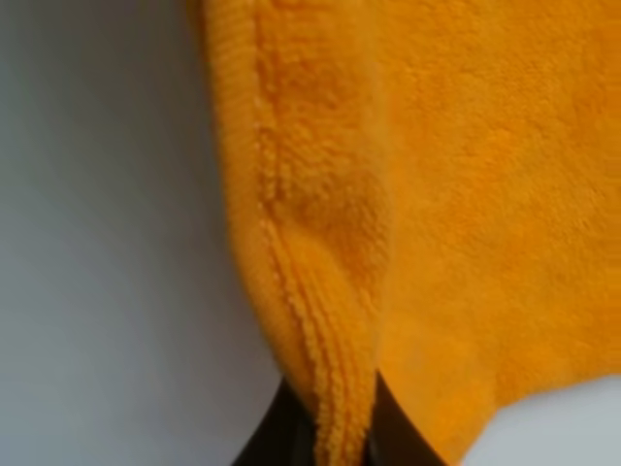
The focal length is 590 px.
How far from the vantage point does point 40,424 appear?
187 millimetres

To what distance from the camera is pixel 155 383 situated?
0.618 feet

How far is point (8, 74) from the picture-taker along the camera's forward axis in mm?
149

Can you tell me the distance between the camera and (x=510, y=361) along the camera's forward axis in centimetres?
17.7

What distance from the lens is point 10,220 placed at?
0.536 feet

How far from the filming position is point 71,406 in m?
0.186

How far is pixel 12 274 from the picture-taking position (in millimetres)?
169
